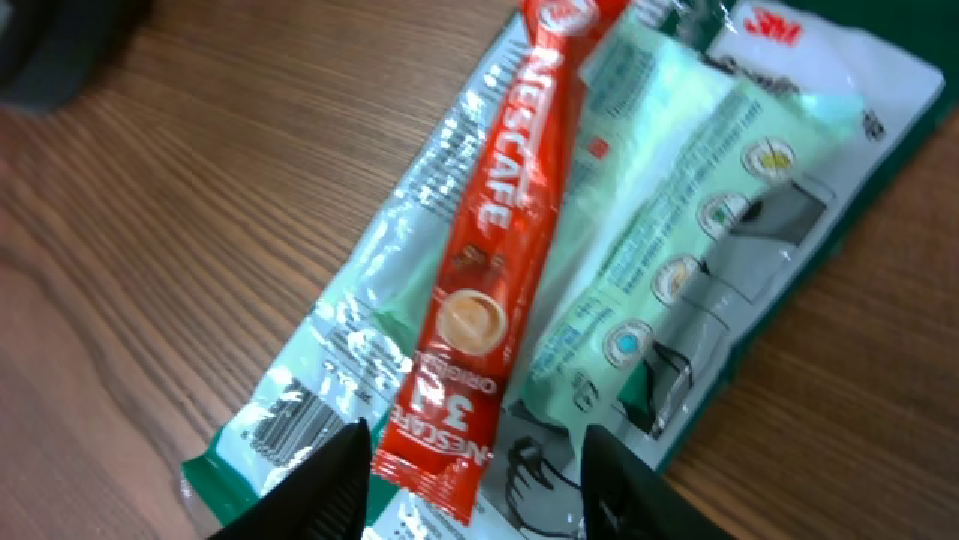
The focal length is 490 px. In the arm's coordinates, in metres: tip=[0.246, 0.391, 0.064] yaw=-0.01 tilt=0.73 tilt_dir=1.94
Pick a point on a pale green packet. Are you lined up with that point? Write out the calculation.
Pale green packet: at (760, 141)
Going straight down, the gripper lands at: (536, 427)
Gap right in the picture ~ 0.064 m
Gap up in the picture ~ 0.071 m
Picture right, in the arm's axes = (cos(yaw), sin(yaw)) = (cos(-0.01), sin(-0.01)) = (1.000, -0.010)
Picture up, in the arm's axes = (-sin(yaw), cos(yaw)) = (0.010, 1.000)
Move = gap right * picture right + gap up * picture up = 0.064 * (1.000, -0.010) + 0.071 * (0.010, 1.000) = (0.065, 0.070) m
Target = tip + move = (0.246, 0.391) + (0.065, 0.070) = (0.311, 0.461) m
Length of the move = sqrt(0.065**2 + 0.070**2) = 0.096 m
Lined up (within 0.02 m)? 0.096 >= 0.02, so no
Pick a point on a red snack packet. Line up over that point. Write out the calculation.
Red snack packet: at (435, 455)
Going straight down, the gripper lands at: (536, 427)
Gap right in the picture ~ -0.020 m
Gap up in the picture ~ -0.005 m
Picture right, in the arm's axes = (cos(yaw), sin(yaw)) = (cos(-0.01), sin(-0.01)) = (1.000, -0.010)
Picture up, in the arm's axes = (-sin(yaw), cos(yaw)) = (0.010, 1.000)
Move = gap right * picture right + gap up * picture up = -0.020 * (1.000, -0.010) + (-0.005) * (0.010, 1.000) = (-0.020, -0.005) m
Target = tip + move = (0.246, 0.391) + (-0.020, -0.005) = (0.226, 0.386) m
Length of the move = sqrt((-0.020)**2 + (-0.005)**2) = 0.021 m
Lined up before moving (within 0.02 m)? 0.021 >= 0.02, so no
